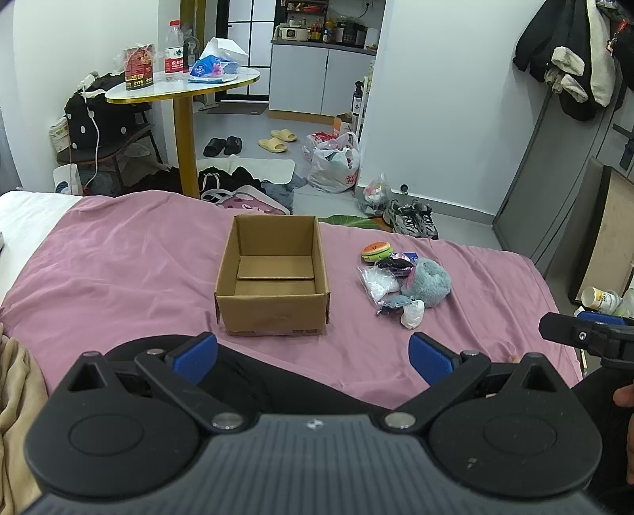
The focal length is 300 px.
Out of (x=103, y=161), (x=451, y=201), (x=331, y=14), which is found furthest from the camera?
(x=331, y=14)

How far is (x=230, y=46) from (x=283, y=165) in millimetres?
1008

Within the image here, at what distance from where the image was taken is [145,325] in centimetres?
39.6

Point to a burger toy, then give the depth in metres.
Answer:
[377,250], 0.527 metres

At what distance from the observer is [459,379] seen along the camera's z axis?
0.07 metres

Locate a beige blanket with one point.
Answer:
(16, 392)

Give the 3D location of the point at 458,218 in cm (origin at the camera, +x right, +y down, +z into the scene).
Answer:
(81.3, -26.0, 149.8)

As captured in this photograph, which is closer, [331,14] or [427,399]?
[427,399]

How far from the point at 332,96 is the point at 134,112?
160.0 centimetres

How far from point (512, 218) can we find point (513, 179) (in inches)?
8.64

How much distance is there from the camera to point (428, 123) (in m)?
1.21

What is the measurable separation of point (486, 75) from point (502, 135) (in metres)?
0.32

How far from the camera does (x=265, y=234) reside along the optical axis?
0.51 metres

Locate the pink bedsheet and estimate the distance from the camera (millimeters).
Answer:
[119,269], 466 millimeters

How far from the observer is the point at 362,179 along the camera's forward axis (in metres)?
1.46

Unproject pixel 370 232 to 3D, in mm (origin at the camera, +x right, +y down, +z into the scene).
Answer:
(120, -68, 613)

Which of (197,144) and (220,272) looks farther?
(197,144)

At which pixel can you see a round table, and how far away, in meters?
[186, 85], 0.641 meters

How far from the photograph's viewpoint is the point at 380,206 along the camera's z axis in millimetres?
1354

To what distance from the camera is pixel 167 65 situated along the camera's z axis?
64.6 centimetres

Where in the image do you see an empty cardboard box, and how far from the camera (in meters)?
(274, 273), 0.502 meters

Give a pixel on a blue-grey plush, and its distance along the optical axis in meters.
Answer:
(428, 281), 0.456 meters

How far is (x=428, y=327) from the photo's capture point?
0.45 metres
